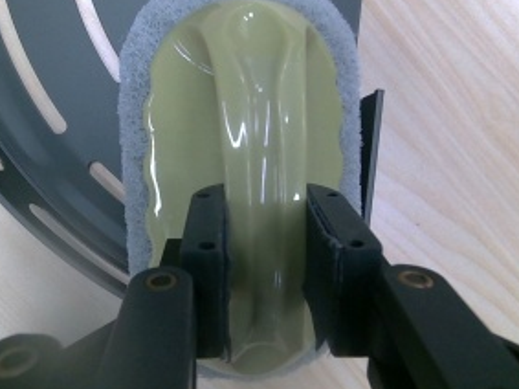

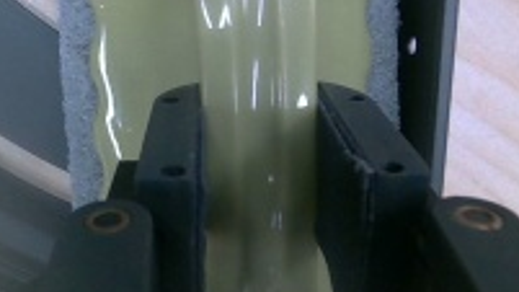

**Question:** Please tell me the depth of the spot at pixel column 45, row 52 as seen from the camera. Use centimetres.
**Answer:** 14.4 centimeters.

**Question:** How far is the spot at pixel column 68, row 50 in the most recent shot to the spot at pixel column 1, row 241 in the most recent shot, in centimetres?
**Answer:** It's about 7.0 centimeters.

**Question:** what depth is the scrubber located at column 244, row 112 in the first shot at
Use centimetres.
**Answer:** The camera is 9.1 centimeters from the scrubber located at column 244, row 112 in the first shot.

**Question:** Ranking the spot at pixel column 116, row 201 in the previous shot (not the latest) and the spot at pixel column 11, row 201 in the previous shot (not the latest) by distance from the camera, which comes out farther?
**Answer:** The spot at pixel column 116, row 201 in the previous shot (not the latest) is the farther one.

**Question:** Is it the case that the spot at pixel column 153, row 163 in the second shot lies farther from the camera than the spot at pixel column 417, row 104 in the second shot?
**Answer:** No

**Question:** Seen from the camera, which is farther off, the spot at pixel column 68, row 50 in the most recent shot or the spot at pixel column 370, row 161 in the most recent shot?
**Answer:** That's the spot at pixel column 68, row 50 in the most recent shot.

